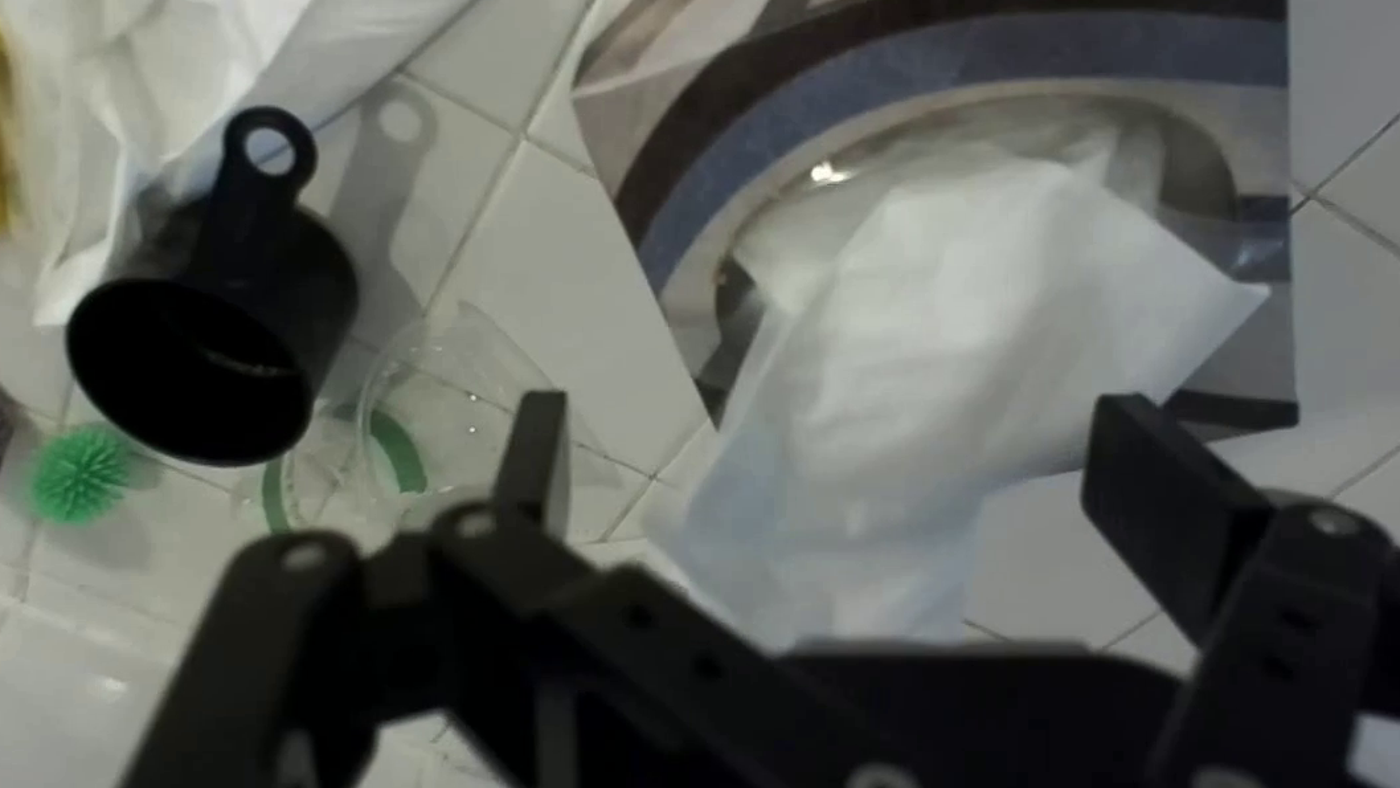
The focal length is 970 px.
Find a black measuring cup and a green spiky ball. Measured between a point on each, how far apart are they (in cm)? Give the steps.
Black measuring cup: pixel (208, 334), depth ~ 35.6 cm
Green spiky ball: pixel (80, 480), depth ~ 39.0 cm
Gap across the image ~ 8.9 cm
Depth gap = 39.0 - 35.6 = 3.4 cm
Straight-line distance = sqrt(gap across the image**2 + depth gap**2) = sqrt(8.9**2 + 3.4**2) = 9.5 cm
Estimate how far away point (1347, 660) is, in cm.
8.6
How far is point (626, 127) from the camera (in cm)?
16.7
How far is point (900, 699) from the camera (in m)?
0.09
